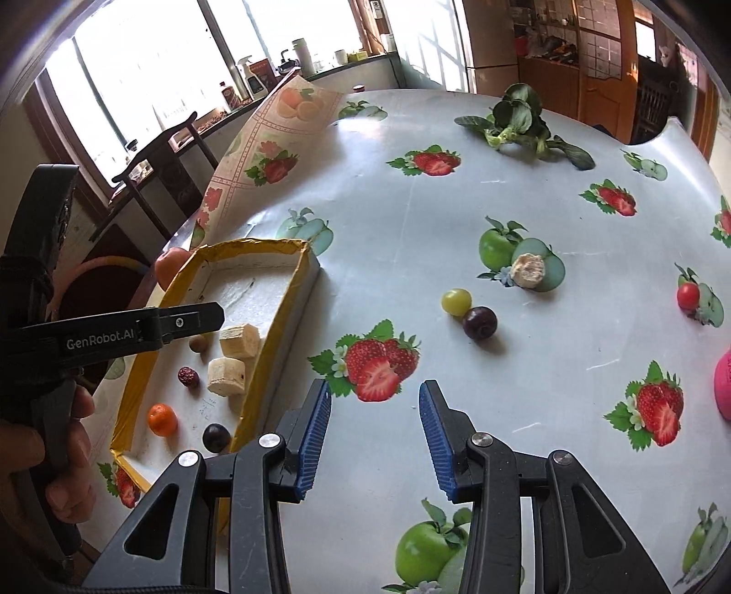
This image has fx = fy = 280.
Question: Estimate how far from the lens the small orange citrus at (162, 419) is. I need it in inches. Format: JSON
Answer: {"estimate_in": 8.4}

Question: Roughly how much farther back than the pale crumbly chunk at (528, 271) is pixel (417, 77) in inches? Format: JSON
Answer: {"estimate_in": 38.8}

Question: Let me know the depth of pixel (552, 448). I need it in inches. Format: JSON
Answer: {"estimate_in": 6.0}

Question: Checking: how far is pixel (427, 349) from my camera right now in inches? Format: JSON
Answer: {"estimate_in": 8.9}

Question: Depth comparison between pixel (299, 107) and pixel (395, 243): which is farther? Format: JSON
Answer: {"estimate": "pixel (299, 107)"}

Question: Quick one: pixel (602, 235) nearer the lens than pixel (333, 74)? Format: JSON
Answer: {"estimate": true}

